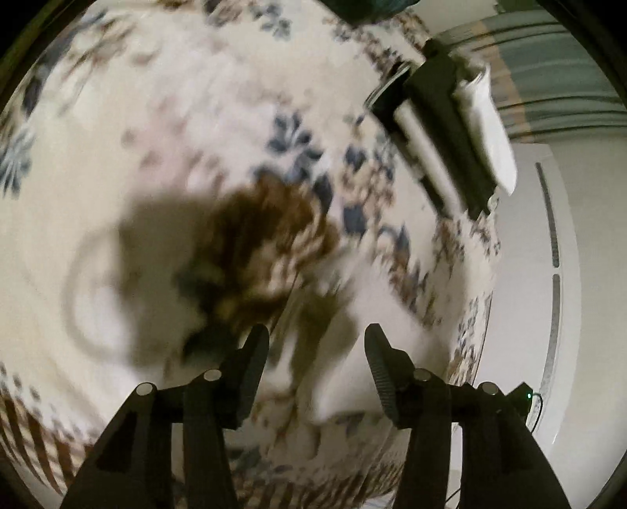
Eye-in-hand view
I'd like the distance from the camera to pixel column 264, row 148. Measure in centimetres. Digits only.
20.7
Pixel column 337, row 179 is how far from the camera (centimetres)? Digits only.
26.9
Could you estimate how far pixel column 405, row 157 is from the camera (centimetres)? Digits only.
37.6
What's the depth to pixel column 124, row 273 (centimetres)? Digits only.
13.1
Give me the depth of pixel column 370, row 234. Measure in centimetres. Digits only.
30.4
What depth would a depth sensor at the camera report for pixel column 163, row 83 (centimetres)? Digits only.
13.4
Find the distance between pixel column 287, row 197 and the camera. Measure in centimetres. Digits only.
22.4
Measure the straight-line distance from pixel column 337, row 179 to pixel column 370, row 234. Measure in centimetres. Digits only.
8.3
